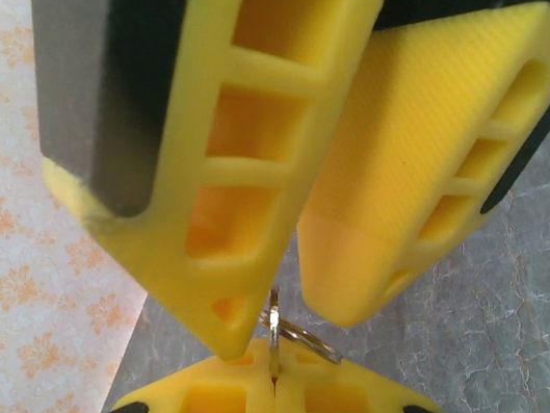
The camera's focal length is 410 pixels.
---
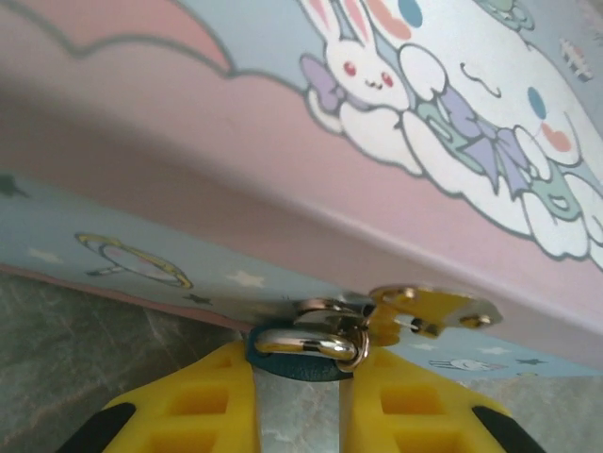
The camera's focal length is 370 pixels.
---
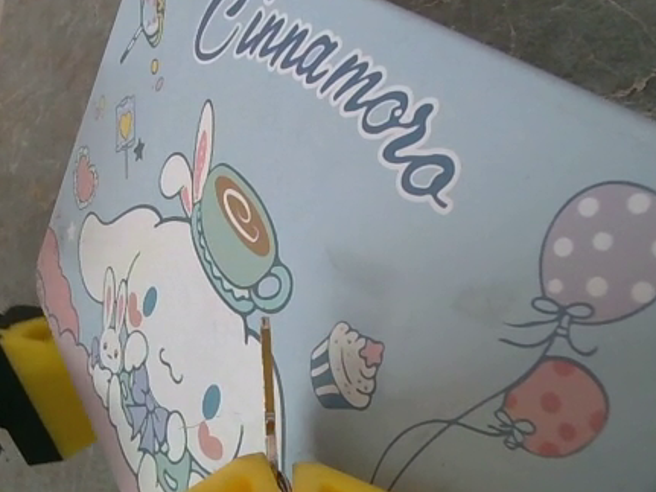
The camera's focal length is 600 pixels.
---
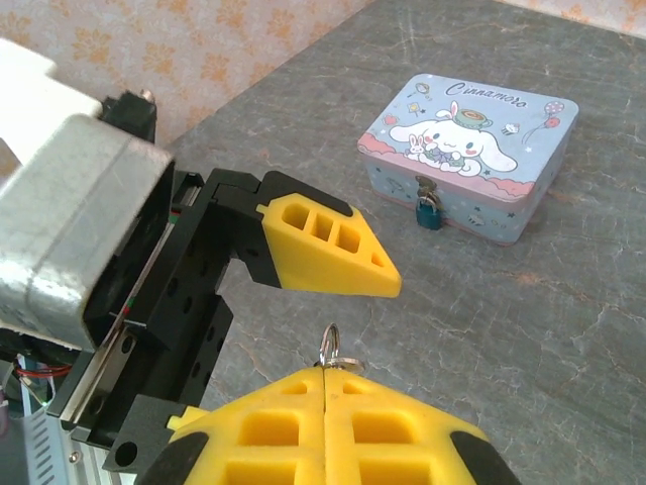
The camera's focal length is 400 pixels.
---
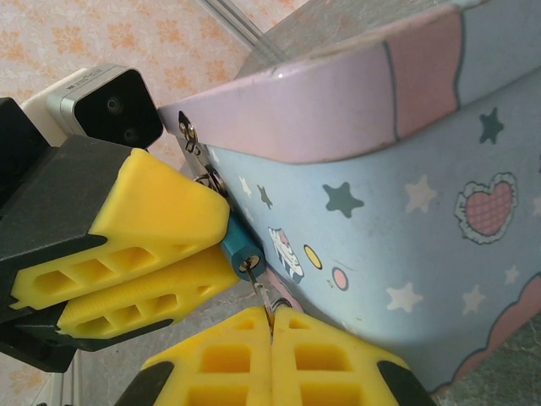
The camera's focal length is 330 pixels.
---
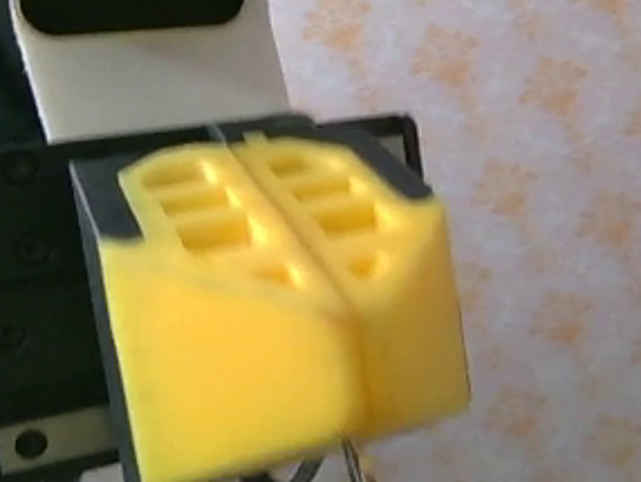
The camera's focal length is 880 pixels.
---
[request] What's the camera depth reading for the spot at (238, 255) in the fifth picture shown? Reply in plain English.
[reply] In camera coordinates, the spot at (238, 255) in the fifth picture shown has a depth of 10.6 cm.
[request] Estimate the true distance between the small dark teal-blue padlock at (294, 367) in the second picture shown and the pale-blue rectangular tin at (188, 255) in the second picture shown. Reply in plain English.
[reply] A string stretched from the small dark teal-blue padlock at (294, 367) in the second picture shown to the pale-blue rectangular tin at (188, 255) in the second picture shown would measure 4.0 cm.
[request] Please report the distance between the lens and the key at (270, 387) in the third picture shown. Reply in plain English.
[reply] The depth at the key at (270, 387) in the third picture shown is 10.4 cm.
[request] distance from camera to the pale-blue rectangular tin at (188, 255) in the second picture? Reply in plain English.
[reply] The depth of the pale-blue rectangular tin at (188, 255) in the second picture is 5.6 cm.
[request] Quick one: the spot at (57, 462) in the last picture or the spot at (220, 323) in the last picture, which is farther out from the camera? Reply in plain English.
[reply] Measured from the camera, the farther of the spot at (220, 323) in the last picture and the spot at (57, 462) in the last picture is the spot at (57, 462) in the last picture.
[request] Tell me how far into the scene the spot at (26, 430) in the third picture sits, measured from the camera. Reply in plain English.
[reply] The spot at (26, 430) in the third picture is at a depth of 21.7 cm.
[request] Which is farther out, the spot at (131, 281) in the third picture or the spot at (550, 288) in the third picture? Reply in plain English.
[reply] Measured from the camera, the farther of the spot at (131, 281) in the third picture and the spot at (550, 288) in the third picture is the spot at (131, 281) in the third picture.
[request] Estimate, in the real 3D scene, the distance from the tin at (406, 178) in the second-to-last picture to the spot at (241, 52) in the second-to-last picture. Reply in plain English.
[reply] The real-world distance between the tin at (406, 178) in the second-to-last picture and the spot at (241, 52) in the second-to-last picture is approximately 79.9 cm.
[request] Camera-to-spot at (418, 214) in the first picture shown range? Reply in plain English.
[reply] The range from the camera to the spot at (418, 214) in the first picture shown is 6.4 cm.
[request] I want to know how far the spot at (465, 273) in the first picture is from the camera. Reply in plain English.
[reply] The image puts the spot at (465, 273) in the first picture at a depth of 29.3 cm.
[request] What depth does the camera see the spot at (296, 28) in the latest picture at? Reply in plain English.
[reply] The spot at (296, 28) in the latest picture appears at a camera distance of 72.2 cm.
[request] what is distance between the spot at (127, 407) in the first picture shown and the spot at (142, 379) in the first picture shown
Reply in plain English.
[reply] The direct distance between the spot at (127, 407) in the first picture shown and the spot at (142, 379) in the first picture shown works out to 51.5 cm.
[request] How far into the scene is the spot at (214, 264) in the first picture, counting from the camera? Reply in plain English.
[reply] The estimated depth of the spot at (214, 264) in the first picture from the camera is 5.1 cm.
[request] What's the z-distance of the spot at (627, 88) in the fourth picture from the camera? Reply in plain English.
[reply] From the lens, the spot at (627, 88) in the fourth picture is about 44.2 cm away.
